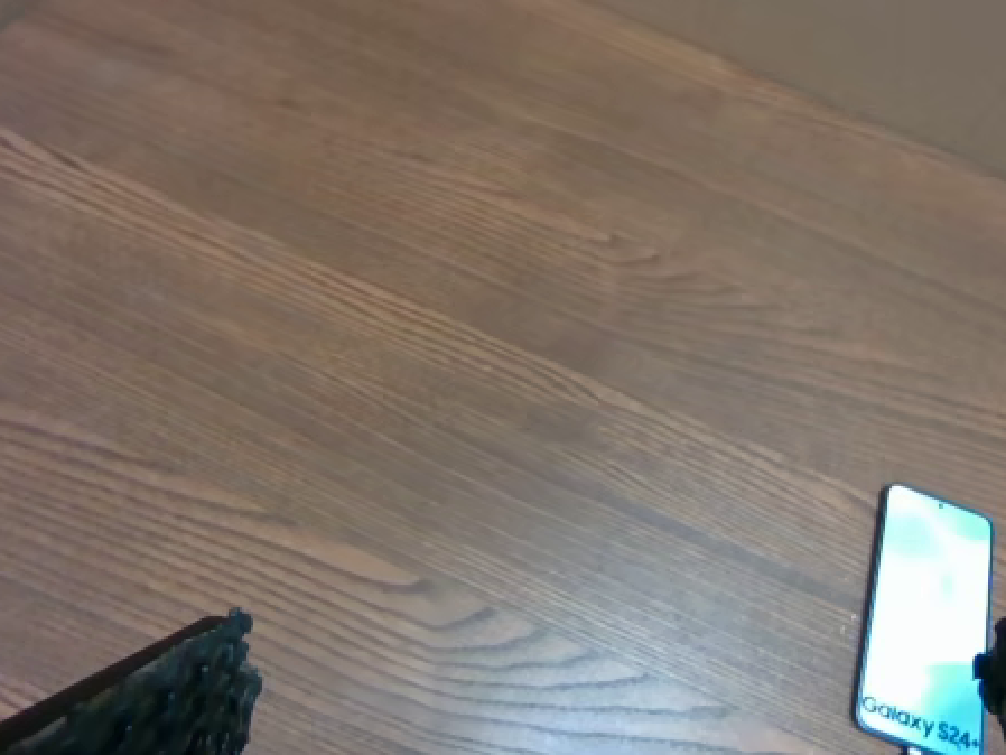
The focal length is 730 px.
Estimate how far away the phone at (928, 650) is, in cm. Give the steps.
True size ≈ 15.2 cm
Edge pixels: (916, 746), (948, 504)
Size in the image = √((948 − 916)² + (746 − 504)²) = 244 px
Depth = focal length × true size / size in the image = 730 × 15.2 / 244 = 45.5 cm
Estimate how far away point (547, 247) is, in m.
0.53
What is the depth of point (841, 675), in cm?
41.9
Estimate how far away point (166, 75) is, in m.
0.54
